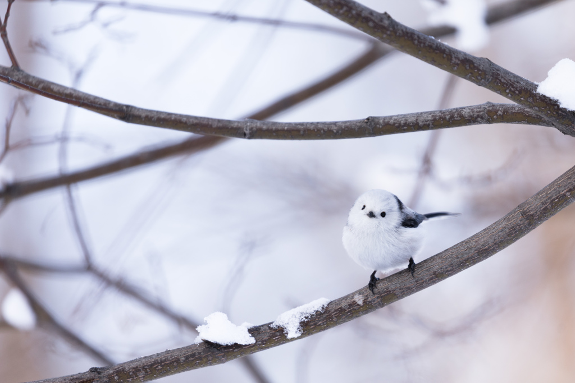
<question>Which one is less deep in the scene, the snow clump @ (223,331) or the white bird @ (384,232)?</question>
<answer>The snow clump</answer>
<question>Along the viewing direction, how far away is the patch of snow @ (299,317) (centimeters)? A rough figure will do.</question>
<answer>38 cm</answer>
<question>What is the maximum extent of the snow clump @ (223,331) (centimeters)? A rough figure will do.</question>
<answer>4 cm</answer>
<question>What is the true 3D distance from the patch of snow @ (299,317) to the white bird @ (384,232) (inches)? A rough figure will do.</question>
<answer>4 in</answer>
